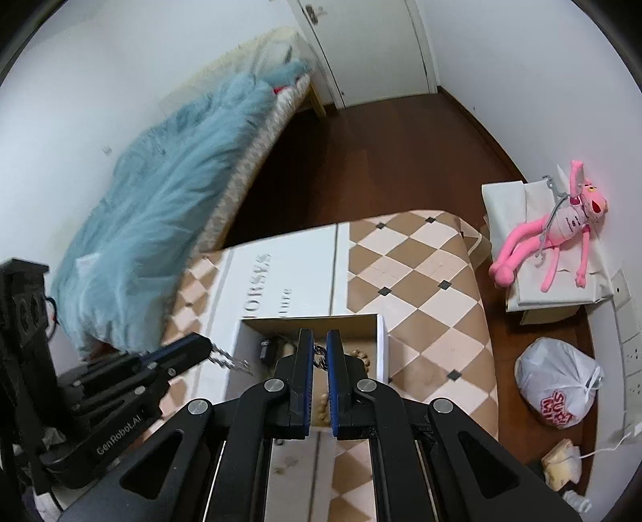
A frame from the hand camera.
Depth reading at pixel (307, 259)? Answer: 402 millimeters
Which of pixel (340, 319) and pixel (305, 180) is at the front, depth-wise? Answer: pixel (340, 319)
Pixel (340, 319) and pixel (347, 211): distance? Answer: 891 millimeters
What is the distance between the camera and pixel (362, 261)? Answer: 362 millimeters
